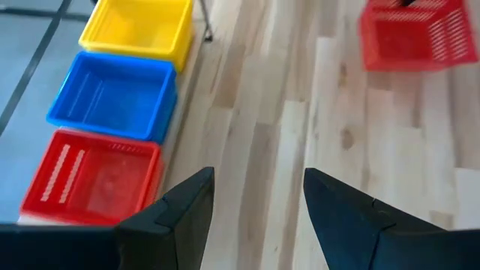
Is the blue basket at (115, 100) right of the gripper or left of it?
left
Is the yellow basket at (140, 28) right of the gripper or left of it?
left
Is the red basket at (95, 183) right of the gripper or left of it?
left
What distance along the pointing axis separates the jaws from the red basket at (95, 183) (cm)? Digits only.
22.4
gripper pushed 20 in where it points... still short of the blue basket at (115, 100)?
no
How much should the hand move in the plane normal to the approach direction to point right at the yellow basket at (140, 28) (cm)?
left by 19.7, up by 9.2
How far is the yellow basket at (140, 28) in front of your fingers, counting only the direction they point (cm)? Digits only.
38.6
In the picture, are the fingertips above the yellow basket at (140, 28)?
no
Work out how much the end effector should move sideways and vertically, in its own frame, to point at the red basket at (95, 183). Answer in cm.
left by 23.4, down by 13.6
